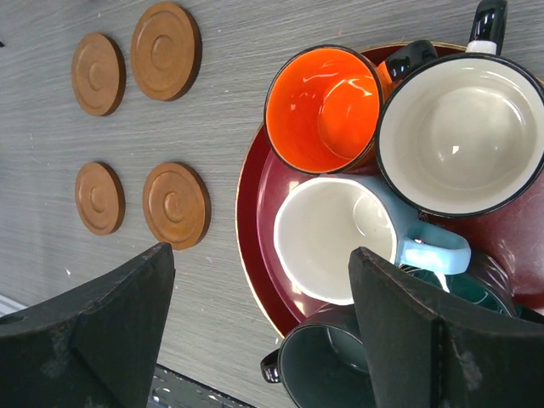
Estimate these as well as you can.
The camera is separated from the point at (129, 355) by 10.1 centimeters.
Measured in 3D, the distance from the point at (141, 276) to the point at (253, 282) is 28.1 centimeters.
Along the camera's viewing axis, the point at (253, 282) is 38.4 centimeters out.
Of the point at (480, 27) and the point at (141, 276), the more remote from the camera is the point at (480, 27).
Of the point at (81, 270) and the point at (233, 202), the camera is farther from the point at (81, 270).
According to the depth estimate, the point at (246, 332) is 43.3 centimeters from the camera.
